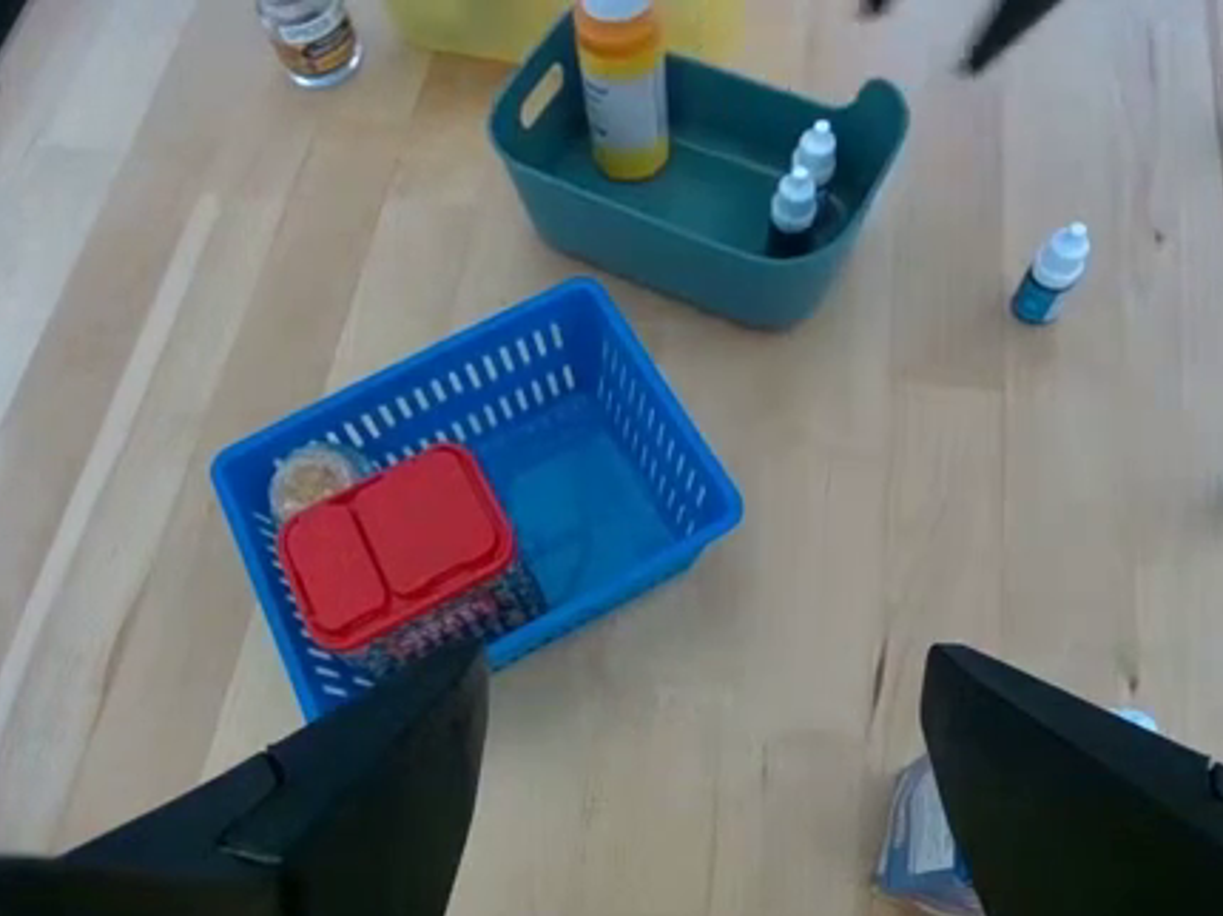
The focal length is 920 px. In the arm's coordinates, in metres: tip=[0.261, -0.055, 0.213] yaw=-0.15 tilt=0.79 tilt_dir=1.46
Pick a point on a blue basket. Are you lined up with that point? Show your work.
Blue basket: pixel (536, 388)
Where the gripper would land, going straight down: (675, 860)
Offset right in the image ≈ -0.051 m
Offset up in the image ≈ 0.174 m
Image right, in the arm's axes = (cos(yaw), sin(yaw)) = (cos(-0.15), sin(-0.15)) = (0.989, -0.149)
Image up, in the arm's axes = (-sin(yaw), cos(yaw)) = (0.149, 0.989)
Move = offset right × image right + offset up × image up = -0.051 × (0.989, -0.149) + 0.174 × (0.149, 0.989) = (-0.025, 0.180) m
Target = tip + move = (0.261, -0.055) + (-0.025, 0.180) = (0.236, 0.125) m
Length of the move = √((-0.025)² + 0.180²) = 0.182 m
Lined up (within 0.02 m)? 0.182 ≥ 0.02, so no
